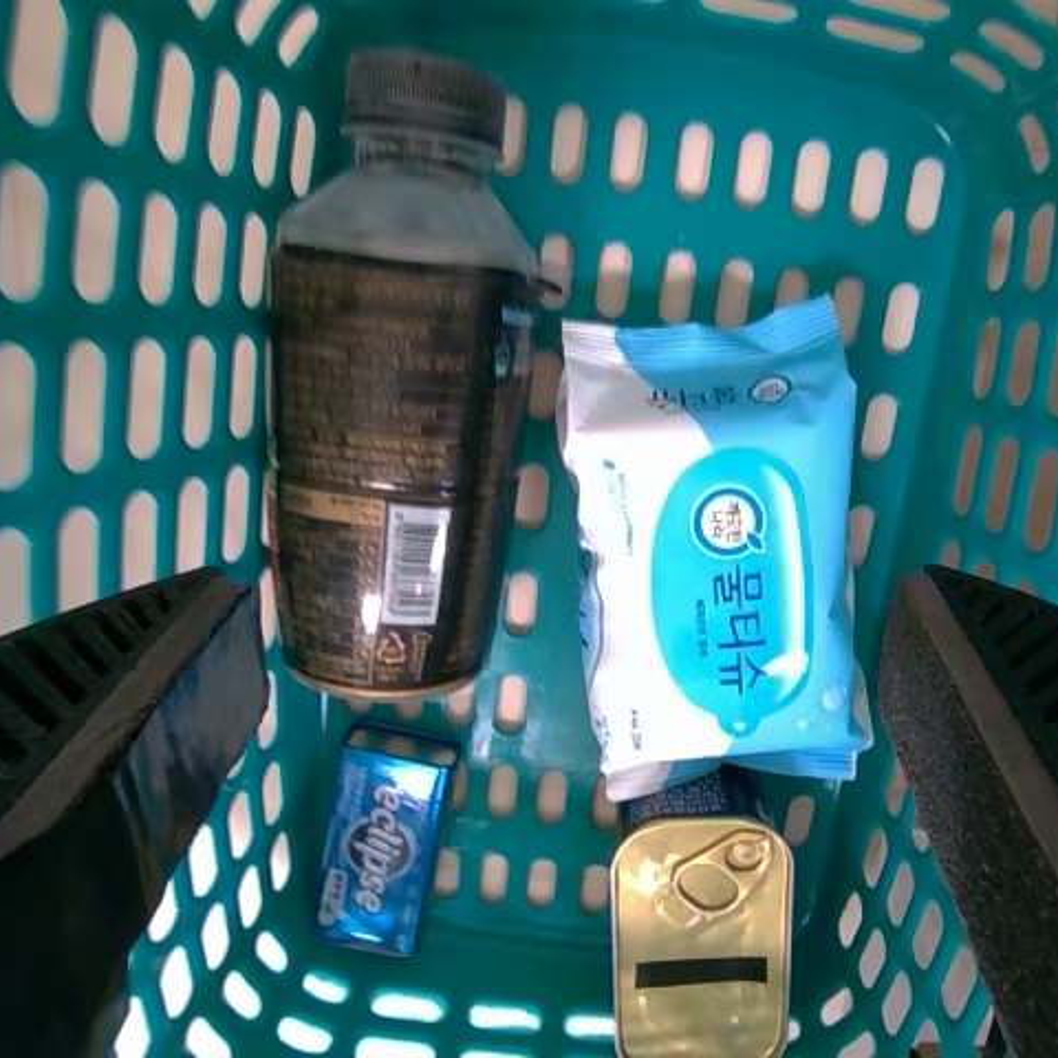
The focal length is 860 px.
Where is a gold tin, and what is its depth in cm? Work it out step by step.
Location: (702, 937)
Opposite edges: (613, 937), (790, 937)
Apparent size = 790 − 613 = 177 px
Real size ≈ 5.6 cm
Depth = focal length × real size / apparent size = 860 × 5.6 / 177 = 27.2 cm
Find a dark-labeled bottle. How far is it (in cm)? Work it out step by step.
Location: (395, 422)
Opposite edges: (354, 695), (433, 58)
Apparent size = √((433 − 354)² + (695 − 58)²) = 642 px
Real size ≈ 16.4 cm
Depth = focal length × real size / apparent size = 860 × 16.4 / 642 = 22.0 cm
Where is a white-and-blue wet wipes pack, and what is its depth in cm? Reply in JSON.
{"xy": [721, 552], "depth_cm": 23.6}
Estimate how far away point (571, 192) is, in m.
0.264
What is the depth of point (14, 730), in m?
0.080
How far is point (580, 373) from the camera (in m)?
0.241
